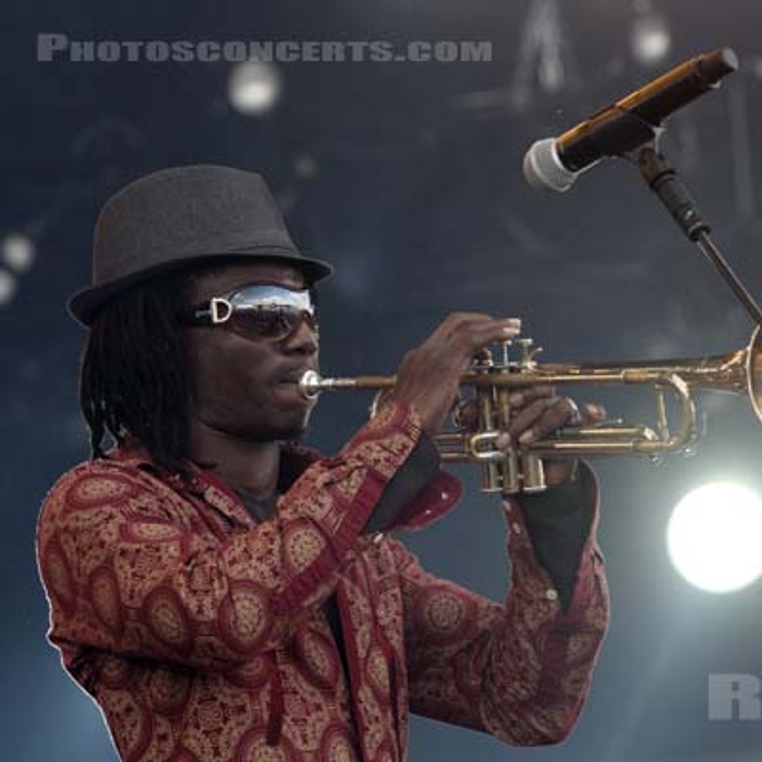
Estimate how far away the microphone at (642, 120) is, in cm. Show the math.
Opposite edges: (526, 179), (738, 64)
True size across the view ~ 38.9 cm
Apparent size = sqrt((738 - 526)**2 + (179 - 64)**2) = 241 px
Focal length ~ 2970 px
Distance from the camera = focal length * true size / apparent size = 2970 * 38.9 / 241 = 479.4 cm
